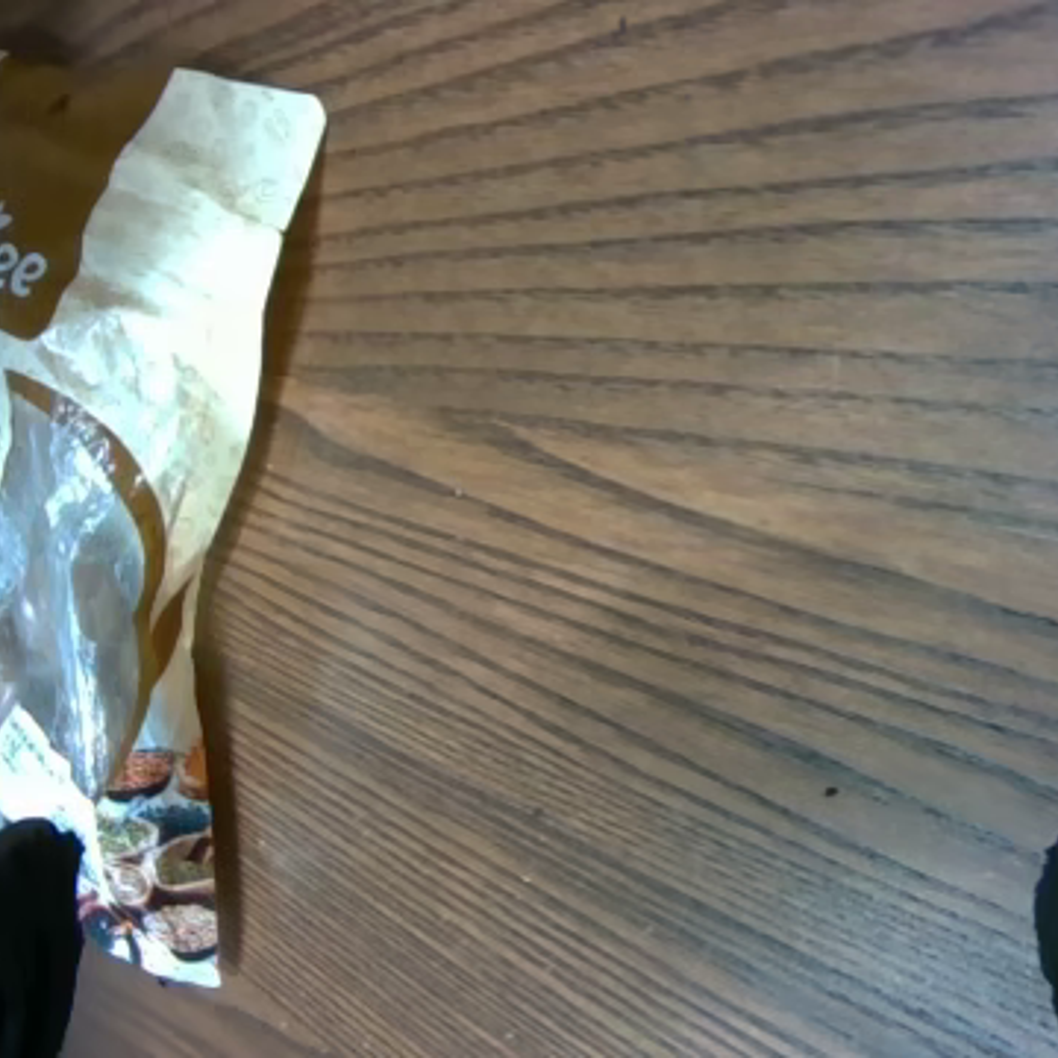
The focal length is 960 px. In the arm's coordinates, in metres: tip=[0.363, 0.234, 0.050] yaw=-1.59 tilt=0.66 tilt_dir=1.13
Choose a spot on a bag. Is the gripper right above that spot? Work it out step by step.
Bag: pixel (66, 501)
Where the gripper would land: (811, 701)
Gap right in the image ~ -0.155 m
Gap up in the image ~ 0.020 m
Image right, in the arm's axes = (cos(yaw), sin(yaw)) = (cos(-1.59), sin(-1.59)) = (-0.019, -1.000)
Image up, in the arm's axes = (-sin(yaw), cos(yaw)) = (1.000, -0.019)
Move = gap right * image right + gap up * image up = -0.155 * (-0.019, -1.000) + 0.020 * (1.000, -0.019) = (0.023, 0.155) m
New position = tip + move = (0.363, 0.234) + (0.023, 0.155) = (0.386, 0.389) m
Length of the move = sqrt(0.023**2 + 0.155**2) = 0.157 m
Lined up (within 0.02 m)? 0.157 >= 0.02, so no
